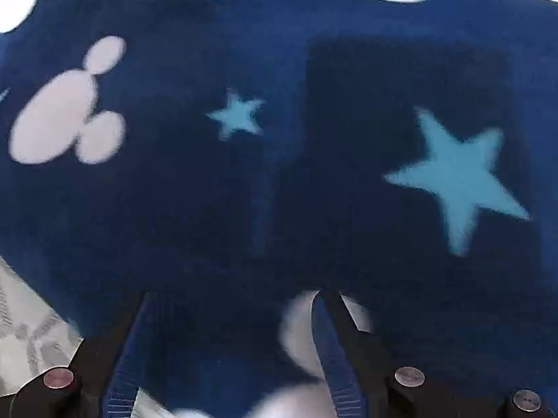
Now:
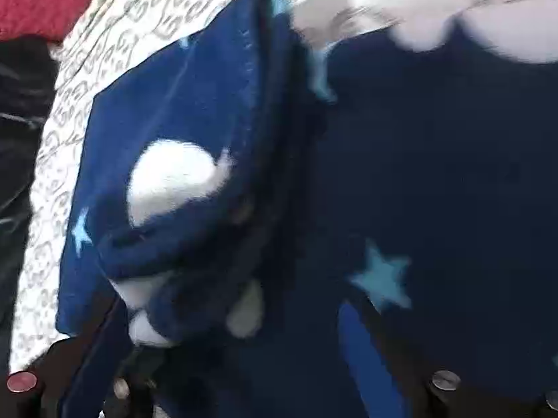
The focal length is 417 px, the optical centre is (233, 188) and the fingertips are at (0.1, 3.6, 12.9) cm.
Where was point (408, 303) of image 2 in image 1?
[258, 130]
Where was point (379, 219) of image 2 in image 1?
[243, 74]
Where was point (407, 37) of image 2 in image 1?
out of view
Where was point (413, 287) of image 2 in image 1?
[264, 120]
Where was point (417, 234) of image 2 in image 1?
[274, 86]
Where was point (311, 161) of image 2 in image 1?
[193, 33]
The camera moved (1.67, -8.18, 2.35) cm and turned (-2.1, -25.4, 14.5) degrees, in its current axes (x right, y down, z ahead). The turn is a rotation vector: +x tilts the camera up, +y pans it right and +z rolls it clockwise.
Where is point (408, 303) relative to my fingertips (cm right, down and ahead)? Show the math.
Same point in image 1: (258, 130)
Lens distortion: large, but it has little effect on this depth
With the camera's turn undone = (258, 130) rotated by (2.1, 25.4, -14.5) degrees = (440, 75)
Parallax in y = 75 - 303 = -228 px
Pixels from centre = 75 - 188 = -113 px
Depth = (focal length * move down - pixels from centre * move ahead) / parallax = (417 * (-8.18) - (-113) * 2.35) / (-228) = (-3411.06 - (-265.55)) / (-228) = -3145.51 / (-228) = 13.8 cm
Right of the camera ~ 6.4 cm
Down from the camera ~ 4.2 cm
Offset = (right, down, depth) - fingertips = (6.4, 4.2, 13.8) - (0.1, 3.6, 12.9) = (6.3, 0.6, 0.9) cm
Would the fingertips close on that exact spot? no
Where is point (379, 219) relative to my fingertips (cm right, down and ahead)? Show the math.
Same point in image 1: (243, 74)
Lens distortion: small
With the camera's turn undone = (243, 74) rotated by (2.1, 25.4, -14.5) degrees = (406, 21)
Parallax in y = 21 - 219 = -198 px
Pixels from centre = 21 - 188 = -167 px
Depth = (focal length * move down - pixels from centre * move ahead) / parallax = (417 * (-8.18) - (-167) * 2.35) / (-198) = (-3411.06 - (-392.45)) / (-198) = -3018.61 / (-198) = 15.2 cm
Right of the camera ~ 5.6 cm
Down from the camera ~ 1.2 cm
Offset = (right, down, depth) - fingertips = (5.6, 1.2, 15.2) - (0.1, 3.6, 12.9) = (5.5, -2.4, 2.3) cm
Would the fingertips close on that exact spot? no
